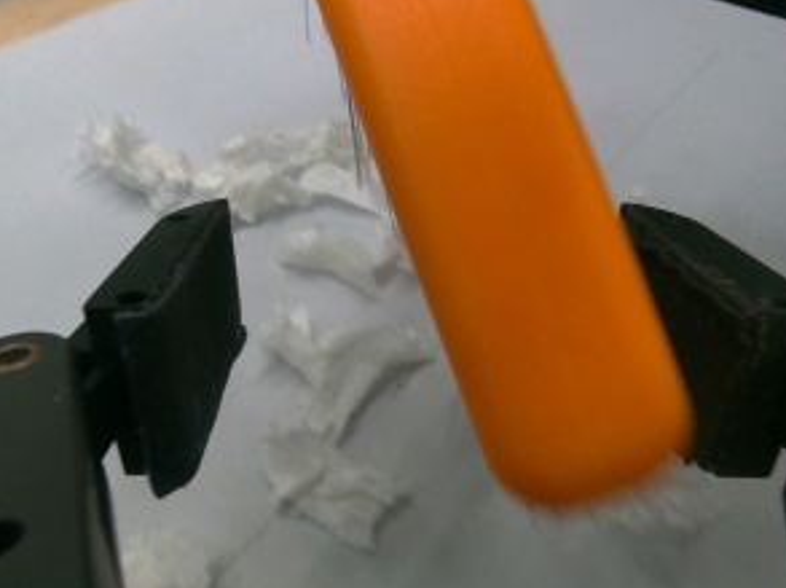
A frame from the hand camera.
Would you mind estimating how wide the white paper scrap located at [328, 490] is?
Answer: About 1.9 cm across.
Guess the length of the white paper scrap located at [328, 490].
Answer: Maybe 3.7 cm.
